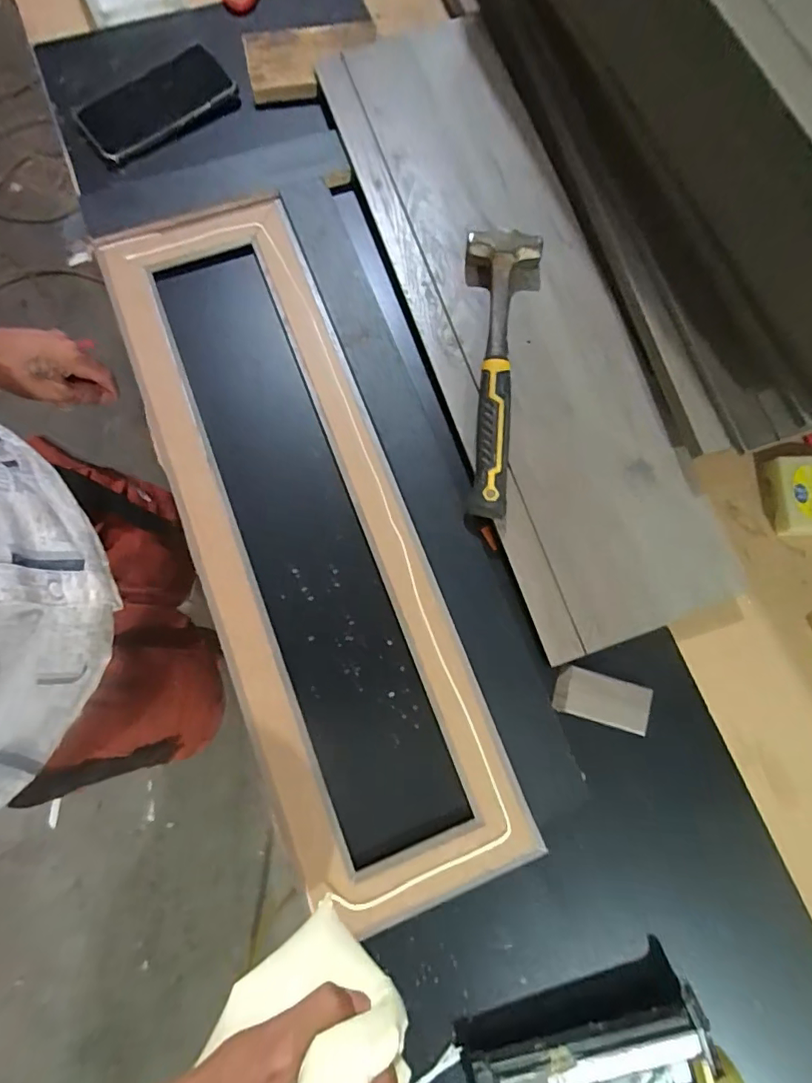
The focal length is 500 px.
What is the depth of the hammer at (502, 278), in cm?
45.2
